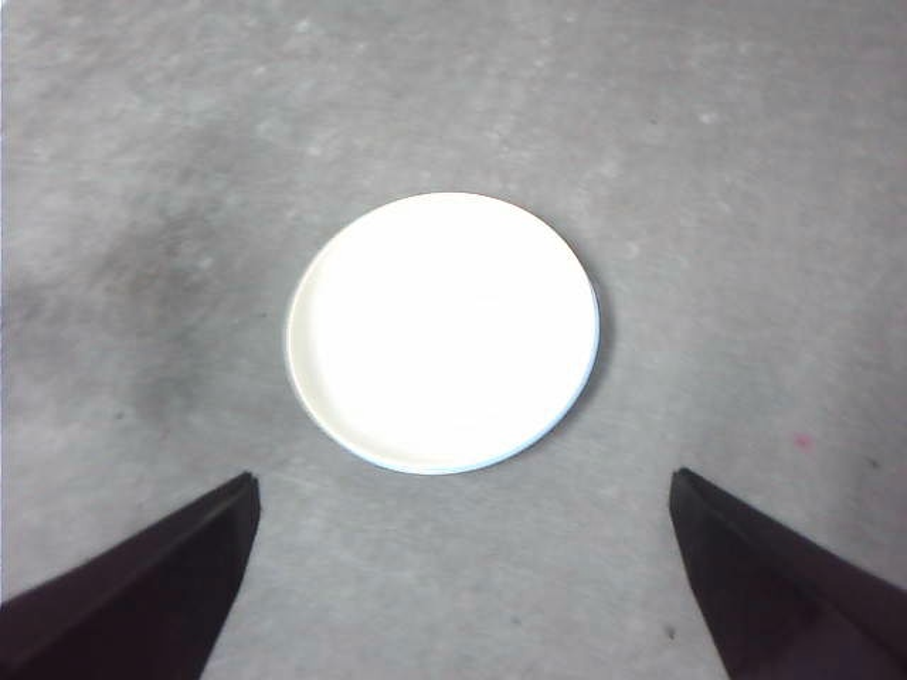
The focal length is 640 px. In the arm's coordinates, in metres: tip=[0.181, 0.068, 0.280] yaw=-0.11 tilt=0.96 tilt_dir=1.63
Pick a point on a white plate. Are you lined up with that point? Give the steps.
White plate: pixel (442, 319)
Spot straight below the gripper: (576, 657)
Error right in the image: about -0.074 m
Error up in the image: about 0.211 m
Image right, in the arm's axes = (cos(yaw), sin(yaw)) = (cos(-0.11), sin(-0.11)) = (0.994, -0.110)
Image up, in the arm's axes = (-sin(yaw), cos(yaw)) = (0.110, 0.994)
Move = error right * image right + error up * image up = -0.074 * (0.994, -0.110) + 0.211 * (0.110, 0.994) = (-0.050, 0.218) m
New position = tip + move = (0.181, 0.068) + (-0.050, 0.218) = (0.131, 0.286) m
Distance to move = sqrt((-0.050)^2 + 0.218^2) = 0.224 m
Lined up (within 0.02 m)? 0.224 >= 0.02, so no
